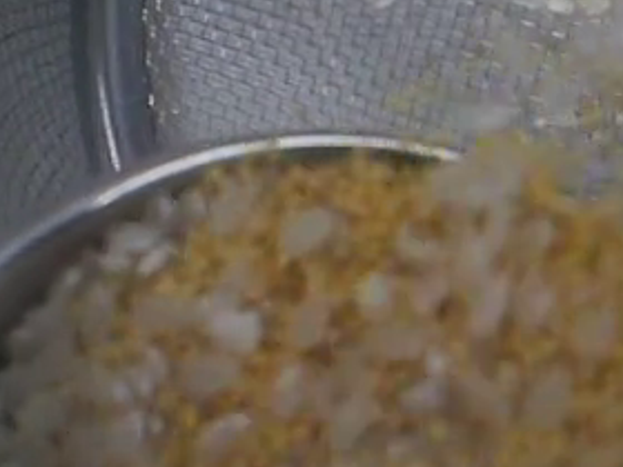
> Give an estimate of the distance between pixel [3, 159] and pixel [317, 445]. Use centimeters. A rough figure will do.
12 centimeters
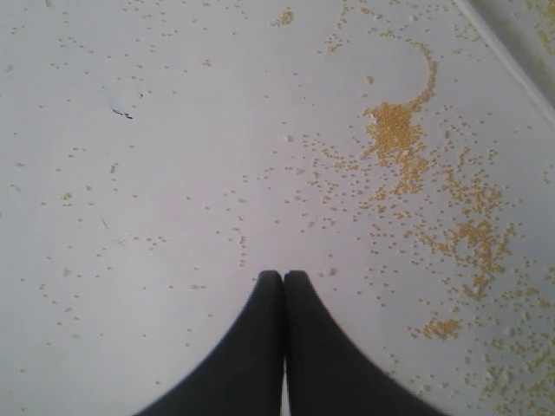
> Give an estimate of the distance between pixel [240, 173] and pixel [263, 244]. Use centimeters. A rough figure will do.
5 centimeters
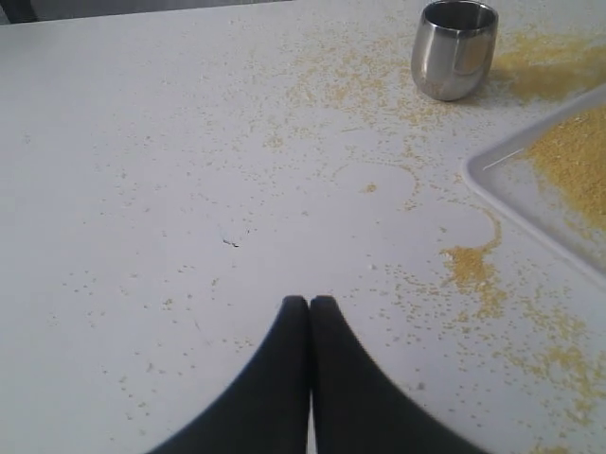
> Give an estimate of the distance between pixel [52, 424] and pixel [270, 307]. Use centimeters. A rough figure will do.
14 centimeters
